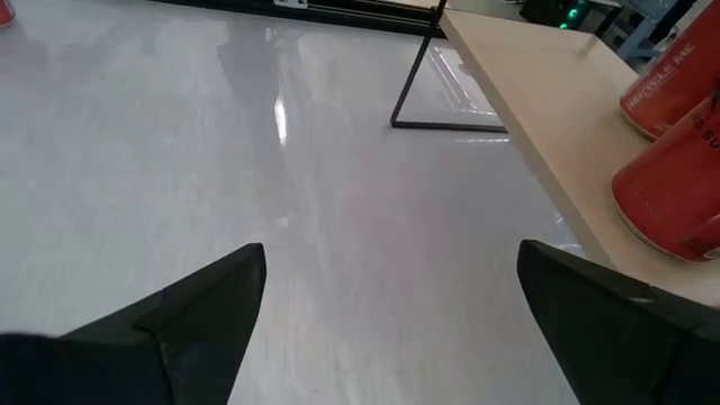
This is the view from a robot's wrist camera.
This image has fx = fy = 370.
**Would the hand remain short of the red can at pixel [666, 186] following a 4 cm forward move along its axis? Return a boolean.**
true

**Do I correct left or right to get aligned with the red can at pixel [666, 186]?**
right

